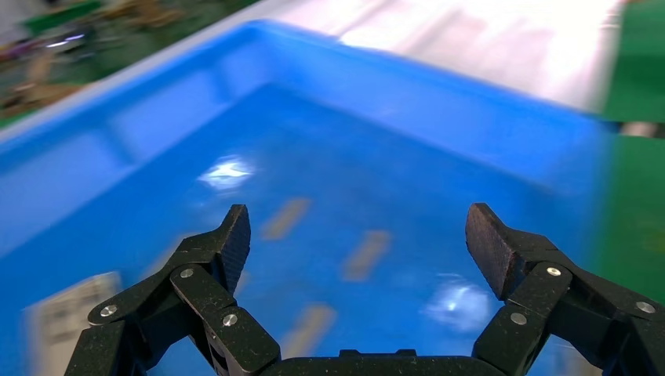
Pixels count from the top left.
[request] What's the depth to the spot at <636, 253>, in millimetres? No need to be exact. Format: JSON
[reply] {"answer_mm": 263}
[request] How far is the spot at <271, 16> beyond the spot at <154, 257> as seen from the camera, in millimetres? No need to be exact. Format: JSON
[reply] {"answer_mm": 358}
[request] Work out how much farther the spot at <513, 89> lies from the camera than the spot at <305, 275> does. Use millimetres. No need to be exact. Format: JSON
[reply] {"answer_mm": 179}
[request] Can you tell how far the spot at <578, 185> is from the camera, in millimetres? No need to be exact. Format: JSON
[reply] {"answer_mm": 224}
